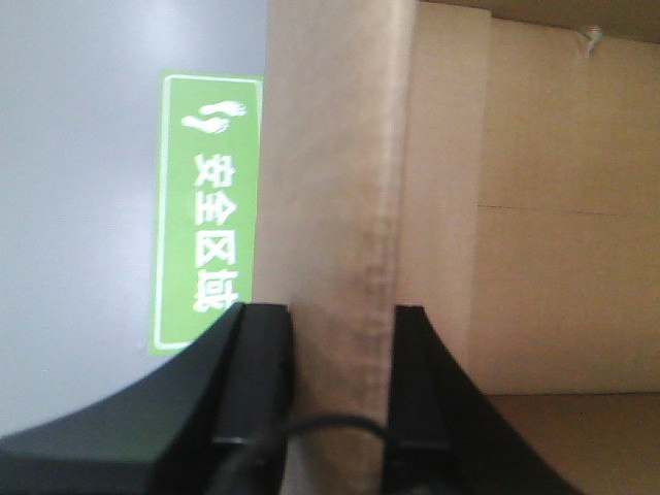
Camera-wise, the spot at pixel (x=557, y=123) or the spot at pixel (x=296, y=441), which is closer? The spot at pixel (x=296, y=441).
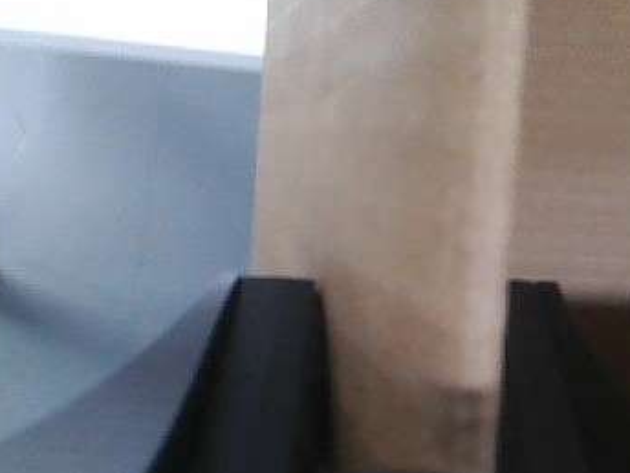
Camera-wise, the spot at pixel (x=202, y=211) or the spot at pixel (x=608, y=455), which is closer? The spot at pixel (x=608, y=455).
